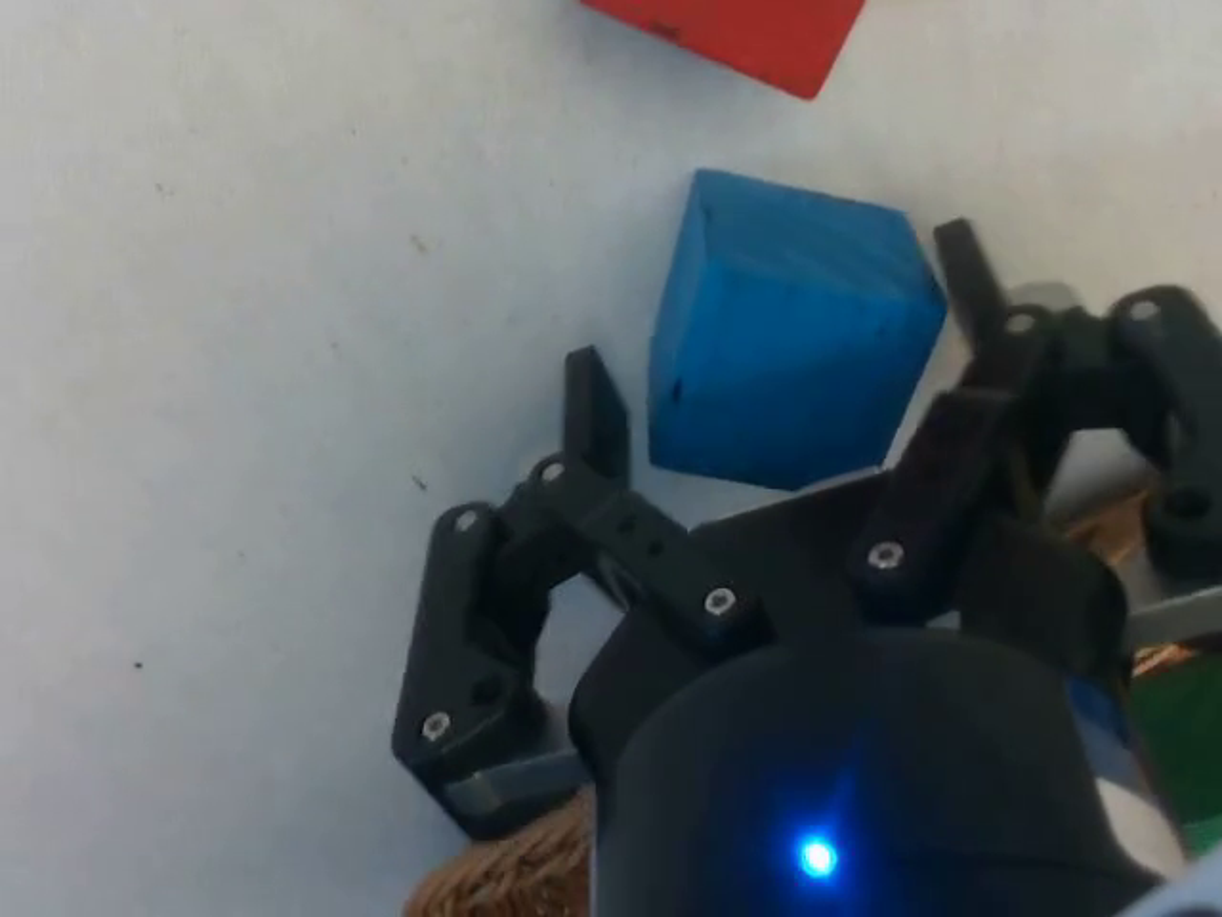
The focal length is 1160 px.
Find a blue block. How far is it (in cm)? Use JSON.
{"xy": [804, 306], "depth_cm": 22.4}
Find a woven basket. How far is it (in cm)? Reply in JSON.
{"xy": [531, 874], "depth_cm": 30.7}
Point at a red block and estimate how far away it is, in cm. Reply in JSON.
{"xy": [783, 42], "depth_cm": 19.5}
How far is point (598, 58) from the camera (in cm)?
24.5
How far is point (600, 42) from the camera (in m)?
0.24
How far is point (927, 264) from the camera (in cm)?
24.0
